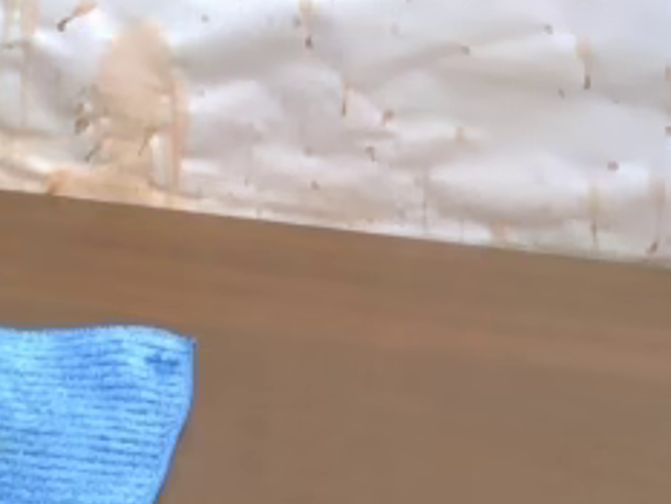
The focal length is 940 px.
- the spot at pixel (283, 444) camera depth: 40.6 cm.
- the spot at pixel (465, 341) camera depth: 51.4 cm.
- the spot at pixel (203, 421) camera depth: 41.2 cm.
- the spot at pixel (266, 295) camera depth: 53.0 cm.
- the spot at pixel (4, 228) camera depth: 55.7 cm.
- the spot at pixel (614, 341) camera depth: 53.8 cm.
